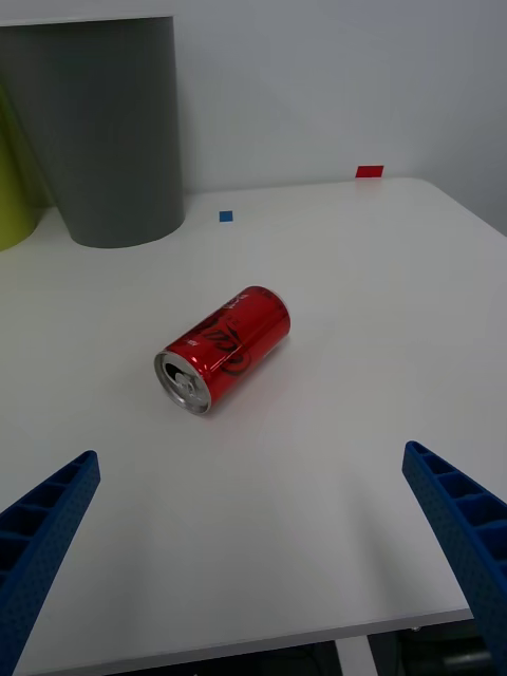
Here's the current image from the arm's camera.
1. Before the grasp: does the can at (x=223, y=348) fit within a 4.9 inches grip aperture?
yes
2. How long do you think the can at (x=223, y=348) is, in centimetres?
That's around 11.3 centimetres.
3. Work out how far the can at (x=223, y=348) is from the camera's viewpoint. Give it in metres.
0.284 metres.
